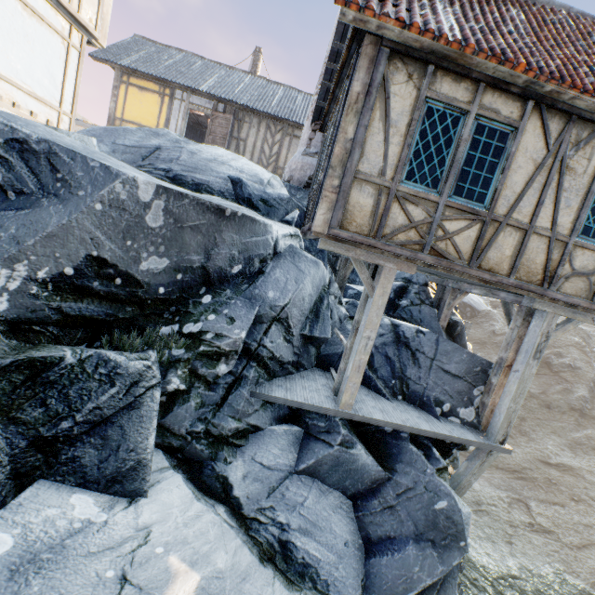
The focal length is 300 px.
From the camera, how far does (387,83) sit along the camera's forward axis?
4570 mm

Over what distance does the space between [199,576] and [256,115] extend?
1762 cm

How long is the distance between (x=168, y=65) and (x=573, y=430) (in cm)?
3144

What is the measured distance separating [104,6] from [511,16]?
35.0 ft

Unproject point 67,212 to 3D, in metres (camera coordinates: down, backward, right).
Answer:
(-0.92, -3.22, -2.49)

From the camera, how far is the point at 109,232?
11.8 feet

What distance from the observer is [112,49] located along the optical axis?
15.1 m

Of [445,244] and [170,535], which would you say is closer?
[170,535]

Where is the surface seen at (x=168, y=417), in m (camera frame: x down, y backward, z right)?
(1.86, -4.59, -1.98)

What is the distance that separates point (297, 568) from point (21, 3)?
511 inches

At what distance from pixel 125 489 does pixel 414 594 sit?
5048 mm

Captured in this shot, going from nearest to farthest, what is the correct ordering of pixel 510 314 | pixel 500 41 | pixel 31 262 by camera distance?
pixel 31 262 < pixel 500 41 < pixel 510 314

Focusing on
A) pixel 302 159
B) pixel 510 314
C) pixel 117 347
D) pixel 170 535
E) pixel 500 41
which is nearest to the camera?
pixel 170 535

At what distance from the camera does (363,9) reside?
4.04 meters

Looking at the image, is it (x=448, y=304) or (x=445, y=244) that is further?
(x=448, y=304)

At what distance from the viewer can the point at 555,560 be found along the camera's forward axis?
37.5ft

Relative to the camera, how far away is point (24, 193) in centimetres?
308

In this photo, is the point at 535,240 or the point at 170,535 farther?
the point at 535,240

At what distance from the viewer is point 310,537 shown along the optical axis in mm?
5168

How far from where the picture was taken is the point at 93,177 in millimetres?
3322

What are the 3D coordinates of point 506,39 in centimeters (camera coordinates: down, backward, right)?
(-413, -476, 334)

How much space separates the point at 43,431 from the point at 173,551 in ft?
6.62

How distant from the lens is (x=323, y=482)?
5848 millimetres
